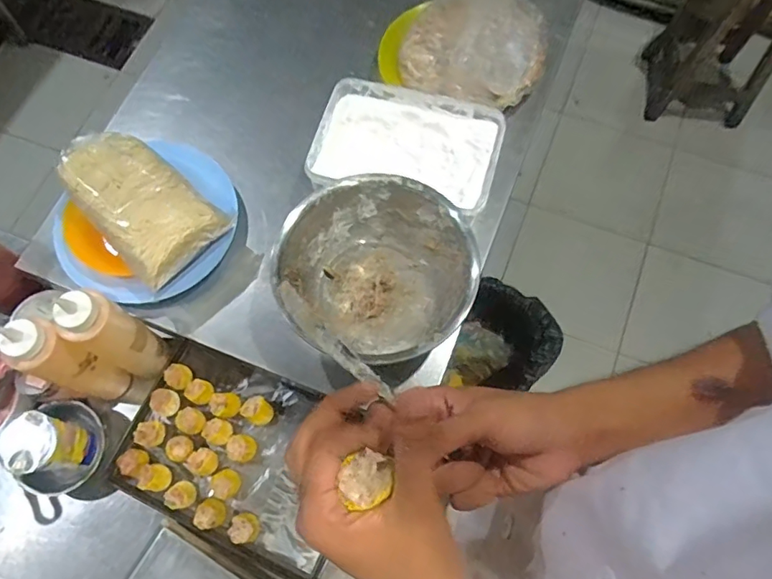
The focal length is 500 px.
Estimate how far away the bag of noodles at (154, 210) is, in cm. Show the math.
Edges: (78, 137), (188, 264)
Actual size ≈ 21.0 cm
Size in the image = sqrt((188 - 78)^2 + (264 - 137)^2) = 168 px
Distance = focal length * actual size / size in the image = 500 * 21.0 / 168 = 62.5 cm
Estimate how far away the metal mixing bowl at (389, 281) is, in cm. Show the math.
Edges: (270, 269), (481, 269)
Actual size ≈ 25.9 cm
Size in the image = 481 - 270 = 211 px
Distance = focal length * actual size / size in the image = 500 * 25.9 / 211 = 61.4 cm
